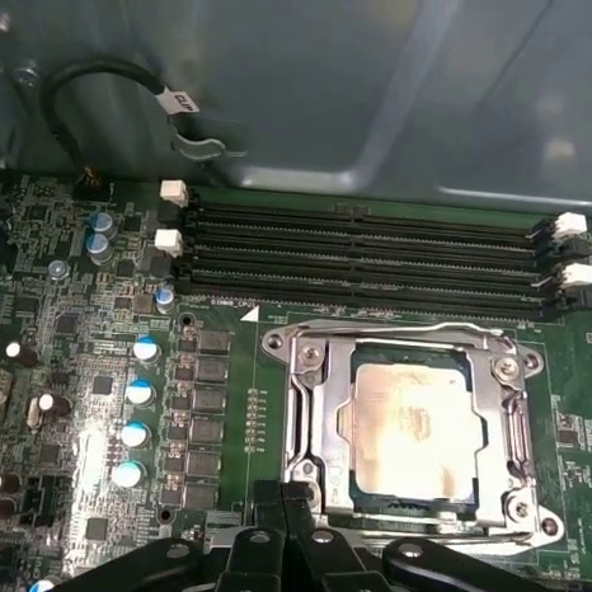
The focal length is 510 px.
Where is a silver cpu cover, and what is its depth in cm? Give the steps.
Location: (416, 432)
Edge pixels: (285, 435), (529, 439)
Size in the image = sqrt((529 - 285)**2 + (439 - 435)**2) = 244 px
True size ~ 8.2 cm
Depth = focal length * true size / size in the image = 510 * 8.2 / 244 = 17.1 cm
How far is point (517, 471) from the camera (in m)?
0.166
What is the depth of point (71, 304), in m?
0.183
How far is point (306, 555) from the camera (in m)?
0.106
